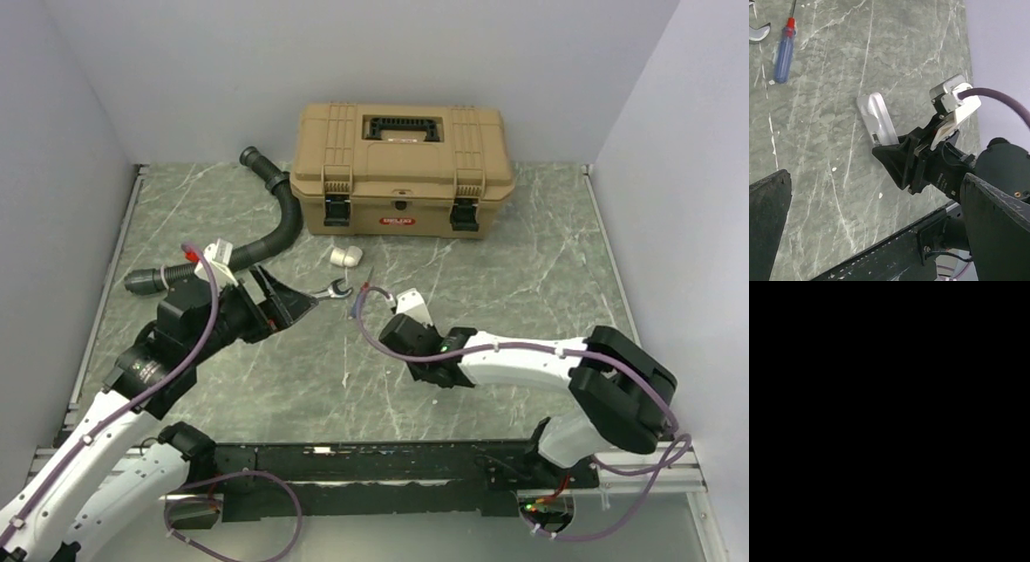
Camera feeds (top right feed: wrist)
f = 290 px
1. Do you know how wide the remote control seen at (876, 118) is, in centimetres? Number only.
4.1
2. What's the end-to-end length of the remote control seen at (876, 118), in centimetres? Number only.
8.0
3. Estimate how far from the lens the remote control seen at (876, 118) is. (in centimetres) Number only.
42.1
